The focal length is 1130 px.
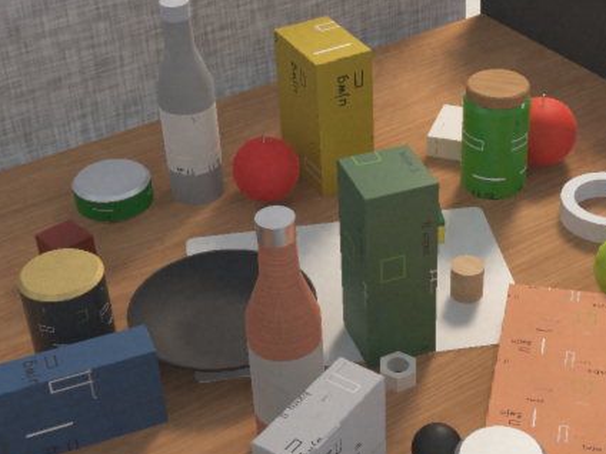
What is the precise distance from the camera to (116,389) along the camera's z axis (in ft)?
3.13

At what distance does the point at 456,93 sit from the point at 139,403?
0.67 m

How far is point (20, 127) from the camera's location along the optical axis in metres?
1.40

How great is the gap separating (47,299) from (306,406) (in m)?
0.31

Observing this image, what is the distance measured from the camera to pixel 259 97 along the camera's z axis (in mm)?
1467

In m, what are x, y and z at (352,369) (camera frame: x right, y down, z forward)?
(0.034, 0.099, 0.781)

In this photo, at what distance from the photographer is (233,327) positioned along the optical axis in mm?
1086

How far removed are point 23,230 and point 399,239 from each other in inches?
18.93

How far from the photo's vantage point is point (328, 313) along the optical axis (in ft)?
3.61

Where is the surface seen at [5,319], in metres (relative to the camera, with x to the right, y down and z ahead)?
(-0.290, 0.090, 1.124)

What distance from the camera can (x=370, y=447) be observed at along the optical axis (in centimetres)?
79.3

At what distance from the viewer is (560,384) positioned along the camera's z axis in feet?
3.14

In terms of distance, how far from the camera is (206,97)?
1205mm
